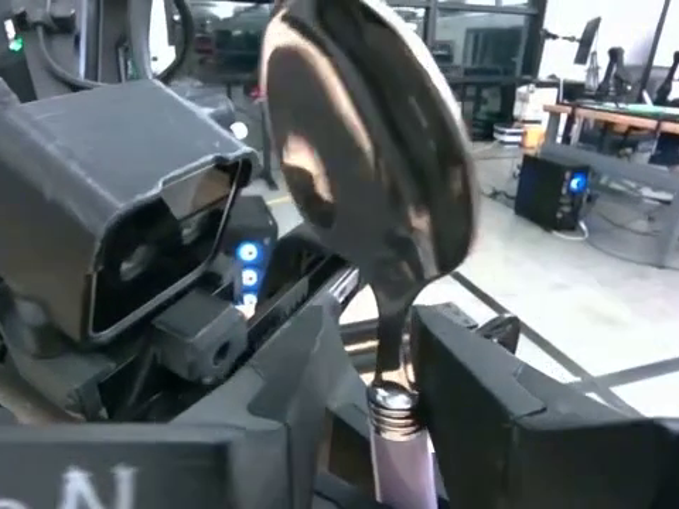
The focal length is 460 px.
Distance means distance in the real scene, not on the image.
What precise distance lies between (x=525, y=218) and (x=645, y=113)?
1006mm

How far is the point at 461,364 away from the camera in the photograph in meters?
0.08

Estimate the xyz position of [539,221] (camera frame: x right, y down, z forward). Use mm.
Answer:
(1451, -242, 3330)

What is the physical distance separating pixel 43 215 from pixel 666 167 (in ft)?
11.57

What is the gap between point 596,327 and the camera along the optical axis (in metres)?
2.14

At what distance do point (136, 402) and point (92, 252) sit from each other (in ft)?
0.13

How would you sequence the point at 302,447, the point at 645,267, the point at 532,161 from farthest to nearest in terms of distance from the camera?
1. the point at 532,161
2. the point at 645,267
3. the point at 302,447

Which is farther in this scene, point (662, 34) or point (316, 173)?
point (662, 34)

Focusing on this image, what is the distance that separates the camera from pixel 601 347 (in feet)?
6.55

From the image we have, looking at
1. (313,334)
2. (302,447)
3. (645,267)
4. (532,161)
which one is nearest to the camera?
(302,447)

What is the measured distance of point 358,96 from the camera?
0.08 metres

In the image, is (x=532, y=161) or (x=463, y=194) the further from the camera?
(x=532, y=161)

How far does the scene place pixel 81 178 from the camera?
0.08 meters

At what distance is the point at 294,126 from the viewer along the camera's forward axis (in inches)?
3.66

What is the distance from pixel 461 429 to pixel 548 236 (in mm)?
3413

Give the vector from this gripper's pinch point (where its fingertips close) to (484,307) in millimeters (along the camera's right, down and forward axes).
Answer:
(709, 245, 2176)

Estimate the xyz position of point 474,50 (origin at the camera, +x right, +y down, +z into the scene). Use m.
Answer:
(1.435, -2.174, 4.854)

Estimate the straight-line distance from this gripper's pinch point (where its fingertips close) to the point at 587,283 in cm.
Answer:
279.6

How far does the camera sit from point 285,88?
0.295 feet

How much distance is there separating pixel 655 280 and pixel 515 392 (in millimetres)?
3086

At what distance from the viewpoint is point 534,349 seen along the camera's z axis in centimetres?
195.8

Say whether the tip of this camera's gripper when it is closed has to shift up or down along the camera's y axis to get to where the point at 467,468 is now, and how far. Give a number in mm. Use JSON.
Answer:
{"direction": "down", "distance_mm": 18}

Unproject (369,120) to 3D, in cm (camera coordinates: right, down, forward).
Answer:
(0.5, -2.3, 8.0)

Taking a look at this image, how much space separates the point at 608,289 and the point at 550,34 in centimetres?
324.8

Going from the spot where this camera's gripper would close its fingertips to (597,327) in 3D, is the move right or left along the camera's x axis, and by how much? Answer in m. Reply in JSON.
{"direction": "right", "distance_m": 1.193}

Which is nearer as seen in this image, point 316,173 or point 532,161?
point 316,173

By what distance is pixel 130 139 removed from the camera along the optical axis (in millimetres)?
91
